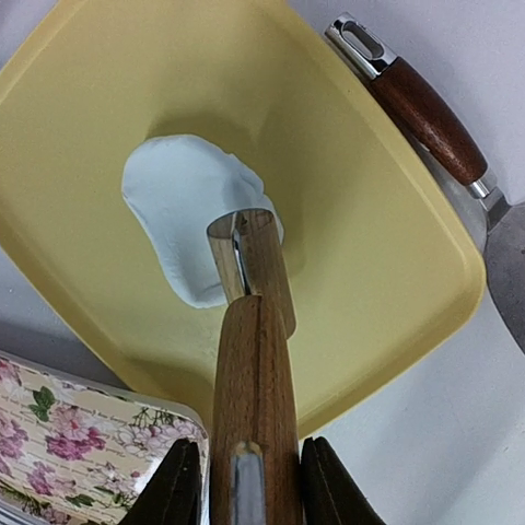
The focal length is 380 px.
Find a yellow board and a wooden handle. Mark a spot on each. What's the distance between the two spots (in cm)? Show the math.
Yellow board: at (112, 76), depth ≈ 19.0 cm
Wooden handle: at (255, 404), depth ≈ 9.2 cm
Difference in the image plane ≈ 16.7 cm
Depth difference = 19.0 - 9.2 = 9.8 cm
Straight-line distance = √(difference in the image plane² + depth difference²) = √(16.7² + 9.8²) = 19.4 cm
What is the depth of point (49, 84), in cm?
19.1
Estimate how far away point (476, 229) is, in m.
0.206
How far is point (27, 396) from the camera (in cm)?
23.9
